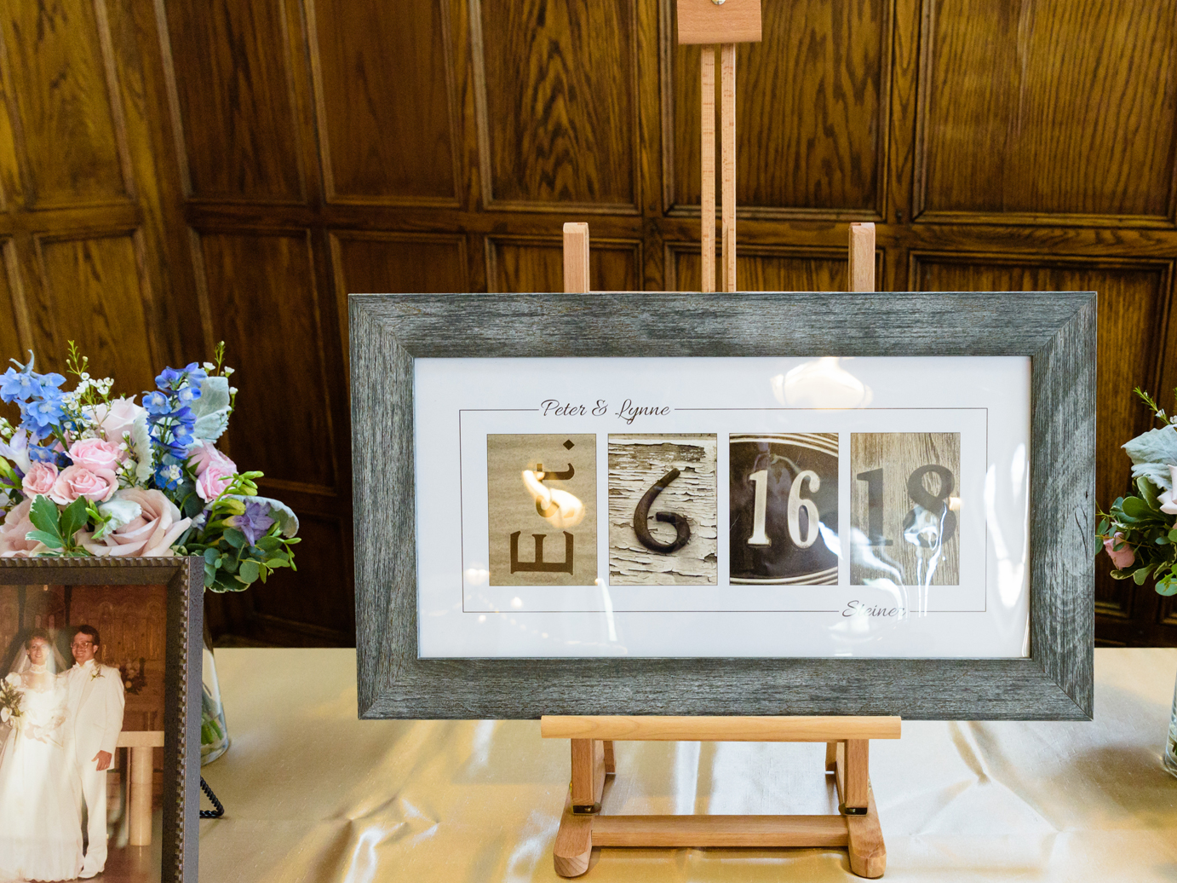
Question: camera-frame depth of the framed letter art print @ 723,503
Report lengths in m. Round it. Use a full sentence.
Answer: The framed letter art print @ 723,503 is at a depth of 0.96 m.

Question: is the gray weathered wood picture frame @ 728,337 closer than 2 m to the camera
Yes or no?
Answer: yes

